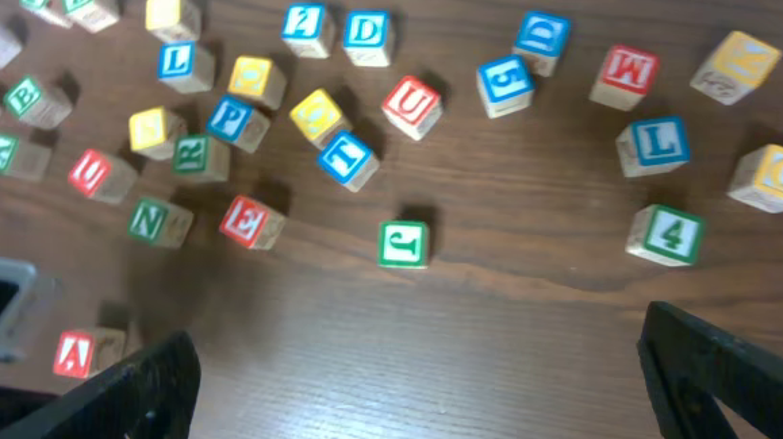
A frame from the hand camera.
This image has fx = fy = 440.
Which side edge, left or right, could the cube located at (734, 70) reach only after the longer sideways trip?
left
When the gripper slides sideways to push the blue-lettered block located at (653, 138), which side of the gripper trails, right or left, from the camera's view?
left
